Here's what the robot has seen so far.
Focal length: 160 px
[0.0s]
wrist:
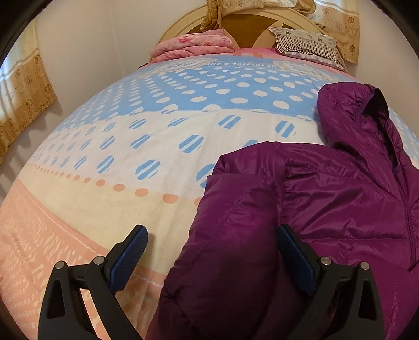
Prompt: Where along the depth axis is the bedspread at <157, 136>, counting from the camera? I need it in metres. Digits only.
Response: 0.197

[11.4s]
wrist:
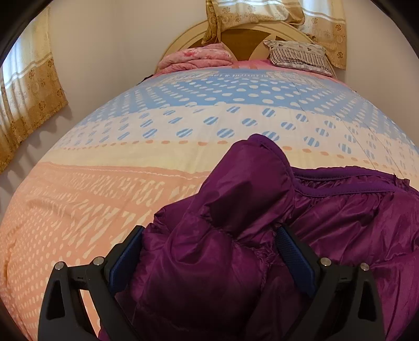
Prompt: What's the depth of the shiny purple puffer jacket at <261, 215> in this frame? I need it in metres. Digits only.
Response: 0.093

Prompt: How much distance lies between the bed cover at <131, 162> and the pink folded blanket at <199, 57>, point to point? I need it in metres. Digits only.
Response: 1.106

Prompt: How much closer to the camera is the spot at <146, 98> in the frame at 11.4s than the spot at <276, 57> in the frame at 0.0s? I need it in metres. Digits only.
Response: 0.171

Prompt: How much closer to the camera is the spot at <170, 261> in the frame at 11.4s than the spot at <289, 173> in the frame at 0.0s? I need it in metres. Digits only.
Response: 0.038

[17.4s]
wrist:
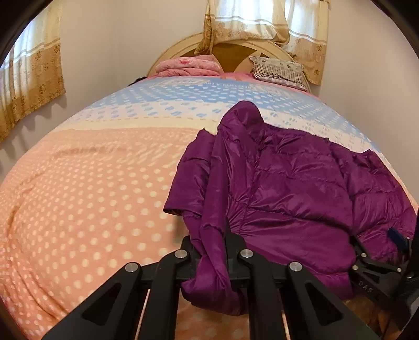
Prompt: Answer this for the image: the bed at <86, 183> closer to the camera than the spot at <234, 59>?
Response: Yes

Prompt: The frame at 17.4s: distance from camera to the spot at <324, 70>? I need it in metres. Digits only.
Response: 1.189

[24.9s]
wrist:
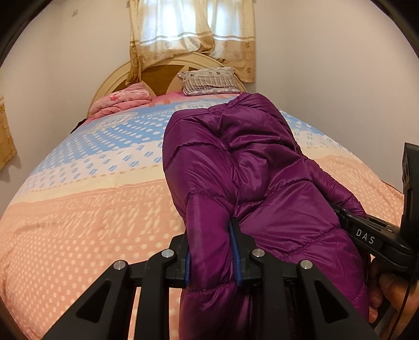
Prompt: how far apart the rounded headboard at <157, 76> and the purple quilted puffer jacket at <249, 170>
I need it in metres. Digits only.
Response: 1.758

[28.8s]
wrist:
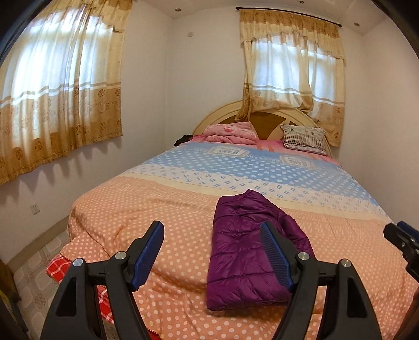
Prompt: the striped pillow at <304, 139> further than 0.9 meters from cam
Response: Yes

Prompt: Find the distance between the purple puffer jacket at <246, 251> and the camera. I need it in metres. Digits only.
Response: 0.293

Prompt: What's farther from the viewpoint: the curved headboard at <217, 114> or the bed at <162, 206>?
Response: curved headboard

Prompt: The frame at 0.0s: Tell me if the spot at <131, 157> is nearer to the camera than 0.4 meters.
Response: Yes

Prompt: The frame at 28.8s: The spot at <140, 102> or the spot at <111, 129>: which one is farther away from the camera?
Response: spot at <140, 102>

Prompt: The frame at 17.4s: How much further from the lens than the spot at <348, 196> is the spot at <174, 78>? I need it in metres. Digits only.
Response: 0.827

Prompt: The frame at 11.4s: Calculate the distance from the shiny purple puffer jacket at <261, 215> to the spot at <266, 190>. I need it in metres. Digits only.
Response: 0.016

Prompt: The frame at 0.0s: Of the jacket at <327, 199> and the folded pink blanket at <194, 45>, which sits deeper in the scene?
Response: folded pink blanket

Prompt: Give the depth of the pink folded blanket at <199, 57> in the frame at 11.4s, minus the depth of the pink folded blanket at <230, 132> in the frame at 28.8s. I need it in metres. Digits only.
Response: -0.693

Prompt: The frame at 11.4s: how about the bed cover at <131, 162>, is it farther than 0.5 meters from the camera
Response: No

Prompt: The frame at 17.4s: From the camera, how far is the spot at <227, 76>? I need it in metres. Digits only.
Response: 1.185

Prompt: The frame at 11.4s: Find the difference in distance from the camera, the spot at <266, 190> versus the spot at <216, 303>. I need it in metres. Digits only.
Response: 0.024

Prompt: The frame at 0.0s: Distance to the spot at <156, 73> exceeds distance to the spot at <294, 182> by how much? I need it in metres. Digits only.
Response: 0.426

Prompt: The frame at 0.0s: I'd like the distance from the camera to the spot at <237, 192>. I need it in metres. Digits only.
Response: 0.091

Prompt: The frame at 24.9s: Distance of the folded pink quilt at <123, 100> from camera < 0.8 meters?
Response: No

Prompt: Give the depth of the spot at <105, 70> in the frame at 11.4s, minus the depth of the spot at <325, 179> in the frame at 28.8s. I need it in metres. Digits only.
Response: 0.351

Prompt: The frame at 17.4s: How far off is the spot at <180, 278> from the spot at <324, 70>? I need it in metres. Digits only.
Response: 2.165

